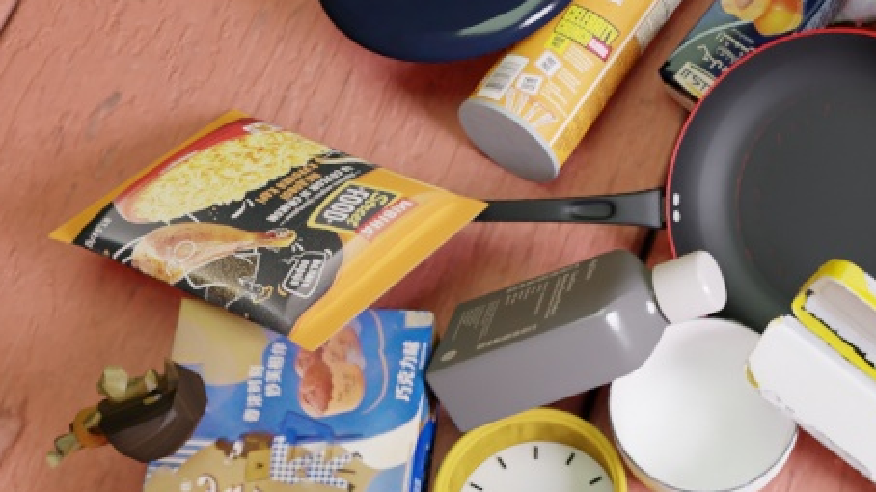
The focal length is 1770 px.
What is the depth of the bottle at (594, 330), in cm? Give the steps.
Opposite edges: (426, 379), (723, 277)
Physical size ≈ 18.5 cm
Apparent size = √((723 − 426)² + (379 − 277)²) = 314 px
Distance from the camera = focal length × physical size / apparent size = 1770 × 18.5 / 314 = 104.3 cm
